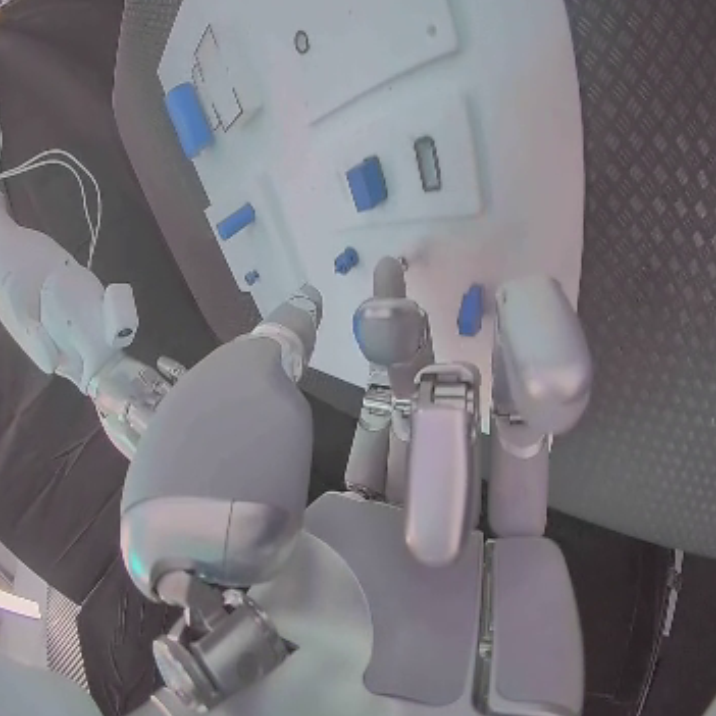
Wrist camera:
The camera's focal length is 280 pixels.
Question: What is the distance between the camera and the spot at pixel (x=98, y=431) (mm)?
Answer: Maybe 765 mm.

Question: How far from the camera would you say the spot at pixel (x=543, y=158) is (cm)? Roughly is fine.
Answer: 10 cm or so.

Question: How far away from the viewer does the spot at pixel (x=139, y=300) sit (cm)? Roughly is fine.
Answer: Depth: 85 cm.

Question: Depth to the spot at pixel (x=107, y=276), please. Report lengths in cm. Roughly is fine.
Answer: It's 75 cm away.

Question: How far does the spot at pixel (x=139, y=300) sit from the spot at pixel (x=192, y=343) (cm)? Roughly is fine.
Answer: Roughly 28 cm in a straight line.

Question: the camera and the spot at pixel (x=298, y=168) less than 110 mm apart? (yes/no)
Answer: no

